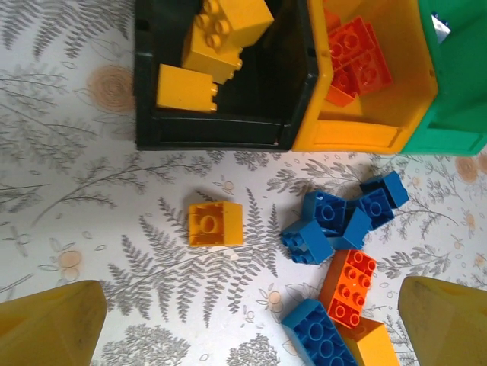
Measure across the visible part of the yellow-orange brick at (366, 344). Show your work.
Actual size: about 3.5 cm
Endpoints: (350, 351), (389, 336)
Size in pixels = sqrt((389 - 350)^2 + (351 - 336)^2) = 42 px
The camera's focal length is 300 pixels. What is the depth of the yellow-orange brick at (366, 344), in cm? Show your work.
Depth = focal length * actual size / size in pixels = 300 * 3.5 / 42 = 25.0 cm
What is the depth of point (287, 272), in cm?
25.3
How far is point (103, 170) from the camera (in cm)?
21.5
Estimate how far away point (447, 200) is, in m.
0.345
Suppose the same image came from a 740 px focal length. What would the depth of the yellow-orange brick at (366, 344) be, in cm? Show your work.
Depth = focal length * actual size / size in pixels = 740 * 3.5 / 42 = 61.7 cm
